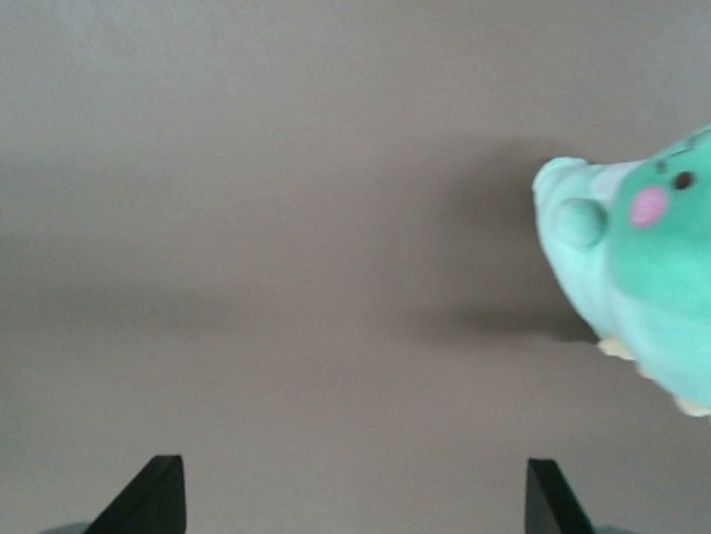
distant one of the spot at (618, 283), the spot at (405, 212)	the spot at (405, 212)
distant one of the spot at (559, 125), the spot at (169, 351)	the spot at (169, 351)
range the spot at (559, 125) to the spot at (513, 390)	18.8 centimetres
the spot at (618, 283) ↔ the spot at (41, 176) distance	36.5 centimetres
